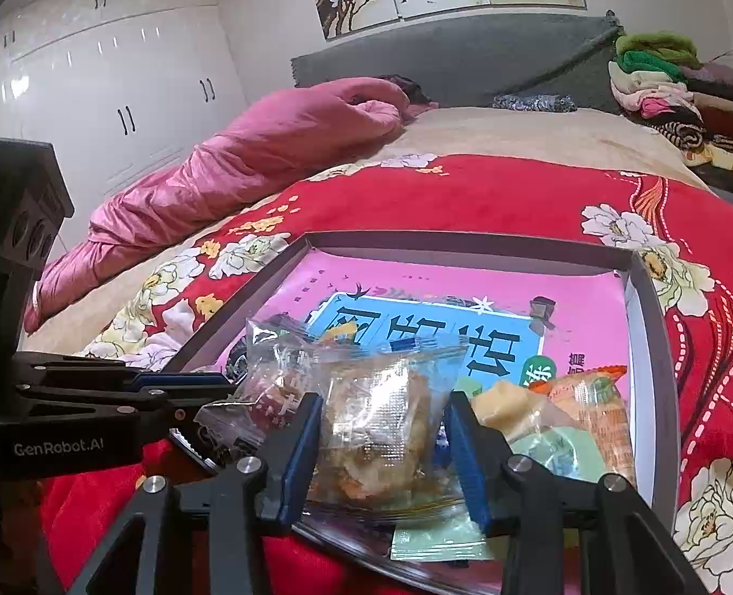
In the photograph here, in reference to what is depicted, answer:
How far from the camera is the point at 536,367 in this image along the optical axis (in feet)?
0.544

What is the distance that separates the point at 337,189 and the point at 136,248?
0.509 meters

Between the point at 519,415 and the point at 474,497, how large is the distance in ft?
0.161

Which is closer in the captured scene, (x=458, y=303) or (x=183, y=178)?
(x=458, y=303)

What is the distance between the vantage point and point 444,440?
100mm

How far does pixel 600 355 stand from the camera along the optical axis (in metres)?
0.154

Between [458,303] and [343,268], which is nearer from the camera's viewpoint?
[458,303]

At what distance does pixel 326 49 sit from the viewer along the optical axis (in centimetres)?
184.5

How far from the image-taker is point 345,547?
0.321ft

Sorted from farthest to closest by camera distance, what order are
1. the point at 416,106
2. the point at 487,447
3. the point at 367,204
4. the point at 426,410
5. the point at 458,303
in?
the point at 416,106
the point at 367,204
the point at 458,303
the point at 426,410
the point at 487,447

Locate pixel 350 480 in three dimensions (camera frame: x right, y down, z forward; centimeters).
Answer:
(-0.6, 5.8, 9.3)

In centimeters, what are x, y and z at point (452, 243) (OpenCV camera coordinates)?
(6.9, -4.4, 26.0)

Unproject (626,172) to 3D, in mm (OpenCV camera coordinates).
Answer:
(412, -211, 384)

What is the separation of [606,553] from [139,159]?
2.661m

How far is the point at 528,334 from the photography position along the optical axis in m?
0.186

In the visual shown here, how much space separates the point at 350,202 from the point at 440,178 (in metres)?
0.143

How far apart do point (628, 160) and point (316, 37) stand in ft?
7.849

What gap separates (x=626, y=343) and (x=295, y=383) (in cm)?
18.4

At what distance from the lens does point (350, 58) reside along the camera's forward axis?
179.5cm

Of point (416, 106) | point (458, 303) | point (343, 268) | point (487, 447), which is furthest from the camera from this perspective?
point (416, 106)

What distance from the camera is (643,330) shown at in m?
0.146

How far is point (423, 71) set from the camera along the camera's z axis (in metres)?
1.631

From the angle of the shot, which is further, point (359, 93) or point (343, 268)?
point (359, 93)
